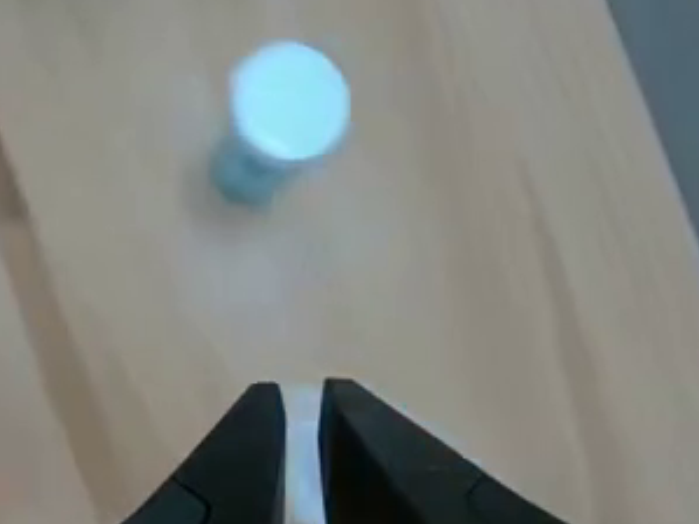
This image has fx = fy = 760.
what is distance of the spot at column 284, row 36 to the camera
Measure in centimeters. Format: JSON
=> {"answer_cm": 23.6}
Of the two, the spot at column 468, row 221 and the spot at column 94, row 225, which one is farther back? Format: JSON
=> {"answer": "spot at column 468, row 221"}
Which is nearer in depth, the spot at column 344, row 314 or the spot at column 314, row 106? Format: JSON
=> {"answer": "spot at column 314, row 106"}
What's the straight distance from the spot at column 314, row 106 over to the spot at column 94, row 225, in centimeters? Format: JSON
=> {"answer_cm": 8.1}
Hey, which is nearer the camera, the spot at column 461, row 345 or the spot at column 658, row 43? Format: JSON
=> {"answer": "spot at column 461, row 345"}
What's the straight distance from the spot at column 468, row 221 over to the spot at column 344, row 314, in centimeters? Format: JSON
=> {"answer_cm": 5.0}
